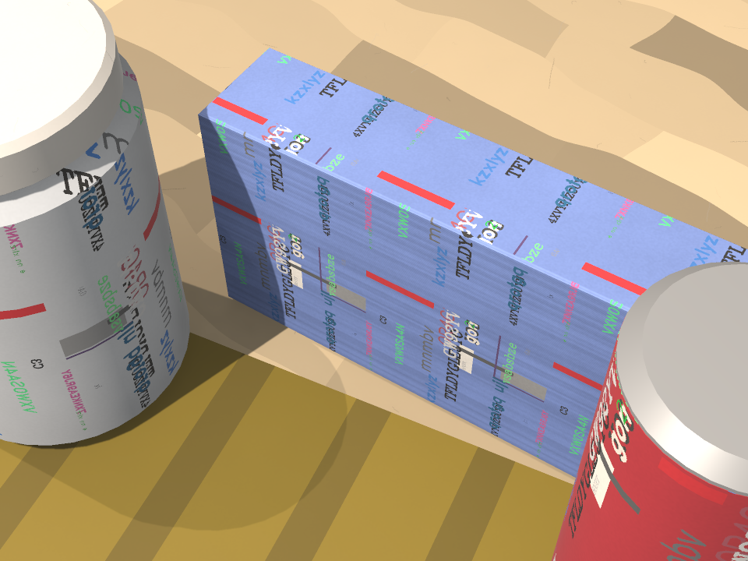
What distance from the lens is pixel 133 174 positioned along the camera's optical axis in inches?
11.21

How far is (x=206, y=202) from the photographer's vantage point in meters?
0.409

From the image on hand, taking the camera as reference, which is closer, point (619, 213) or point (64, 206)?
point (64, 206)

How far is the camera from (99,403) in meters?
0.326

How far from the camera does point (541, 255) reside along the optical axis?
27.8cm

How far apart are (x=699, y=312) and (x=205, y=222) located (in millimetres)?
233

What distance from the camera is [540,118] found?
43.7cm

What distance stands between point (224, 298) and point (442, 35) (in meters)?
0.165

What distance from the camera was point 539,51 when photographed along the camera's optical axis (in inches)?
18.24

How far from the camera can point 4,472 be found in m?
0.336

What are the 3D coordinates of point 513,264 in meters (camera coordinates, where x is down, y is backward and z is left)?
(-0.004, -0.280, -0.036)

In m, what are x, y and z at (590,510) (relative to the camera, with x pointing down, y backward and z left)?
(0.049, -0.233, -0.046)

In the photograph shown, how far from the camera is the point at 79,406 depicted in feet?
1.060

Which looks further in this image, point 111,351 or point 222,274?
point 222,274

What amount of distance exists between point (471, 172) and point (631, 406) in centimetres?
11.4

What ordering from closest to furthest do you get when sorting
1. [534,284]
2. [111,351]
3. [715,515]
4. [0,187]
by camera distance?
[715,515] → [0,187] → [534,284] → [111,351]

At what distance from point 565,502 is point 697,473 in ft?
0.472

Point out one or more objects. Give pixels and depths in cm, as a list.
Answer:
- box [432,251]: 29.5 cm
